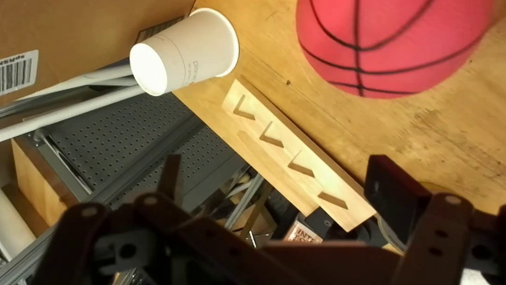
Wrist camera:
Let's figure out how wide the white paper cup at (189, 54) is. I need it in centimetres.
6.8cm
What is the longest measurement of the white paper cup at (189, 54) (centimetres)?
12.9cm
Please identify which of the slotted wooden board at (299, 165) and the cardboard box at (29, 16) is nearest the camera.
the cardboard box
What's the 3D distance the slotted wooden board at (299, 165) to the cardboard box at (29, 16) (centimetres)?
31.6cm
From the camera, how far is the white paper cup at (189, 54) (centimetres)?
36.9cm
